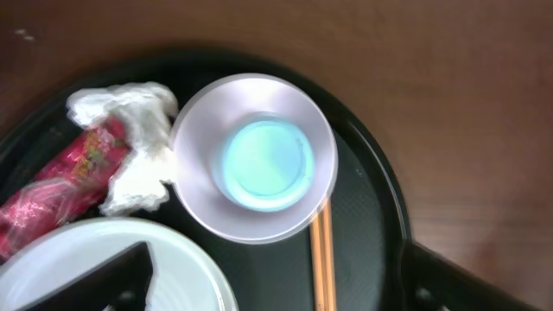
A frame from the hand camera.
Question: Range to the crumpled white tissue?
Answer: Approximately 214 mm

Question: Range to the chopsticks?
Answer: Approximately 251 mm

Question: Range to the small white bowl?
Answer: Approximately 209 mm

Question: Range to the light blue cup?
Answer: Approximately 162 mm

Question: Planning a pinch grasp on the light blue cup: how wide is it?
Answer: Approximately 56 mm

